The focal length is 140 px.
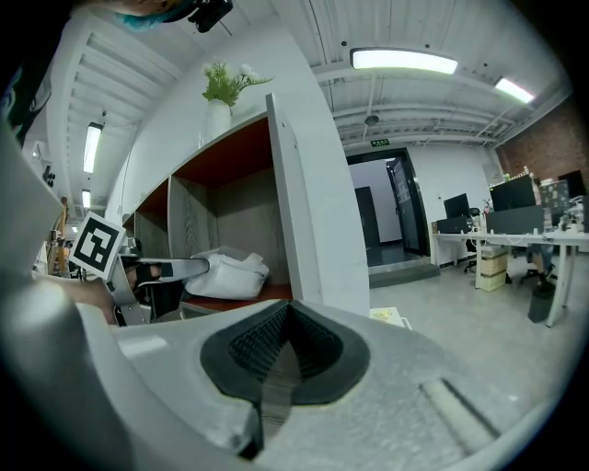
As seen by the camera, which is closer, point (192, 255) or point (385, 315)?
point (192, 255)

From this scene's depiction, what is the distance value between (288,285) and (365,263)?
157 millimetres

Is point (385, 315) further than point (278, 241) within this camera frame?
Yes

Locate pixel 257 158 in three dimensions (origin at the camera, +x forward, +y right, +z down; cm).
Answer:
(25.3, -7.4, -15.1)

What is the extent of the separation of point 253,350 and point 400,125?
3442 mm

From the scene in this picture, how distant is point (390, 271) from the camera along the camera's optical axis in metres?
2.235

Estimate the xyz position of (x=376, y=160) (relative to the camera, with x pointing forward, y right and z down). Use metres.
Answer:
(2.796, 1.959, -1.751)

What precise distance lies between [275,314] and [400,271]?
2940 mm

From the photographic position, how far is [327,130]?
259 mm

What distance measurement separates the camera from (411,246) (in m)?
2.471

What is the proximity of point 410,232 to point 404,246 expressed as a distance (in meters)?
0.433

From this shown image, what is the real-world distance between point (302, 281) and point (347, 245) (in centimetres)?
14.3

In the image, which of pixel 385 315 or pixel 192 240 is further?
pixel 385 315

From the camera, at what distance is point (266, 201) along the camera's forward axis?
0.985ft

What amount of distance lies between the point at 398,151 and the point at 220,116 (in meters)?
3.558

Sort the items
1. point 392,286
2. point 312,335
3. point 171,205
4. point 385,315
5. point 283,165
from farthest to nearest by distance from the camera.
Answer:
point 392,286
point 385,315
point 171,205
point 283,165
point 312,335

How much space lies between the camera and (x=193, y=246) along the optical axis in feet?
0.887

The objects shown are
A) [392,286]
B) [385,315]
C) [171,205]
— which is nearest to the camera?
[171,205]

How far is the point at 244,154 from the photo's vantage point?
23.1 cm

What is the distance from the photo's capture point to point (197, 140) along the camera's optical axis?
387 millimetres

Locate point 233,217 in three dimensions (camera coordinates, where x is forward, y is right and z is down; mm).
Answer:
(327, -151, -41)

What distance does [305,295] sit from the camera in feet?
0.486

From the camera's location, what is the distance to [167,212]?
225 mm
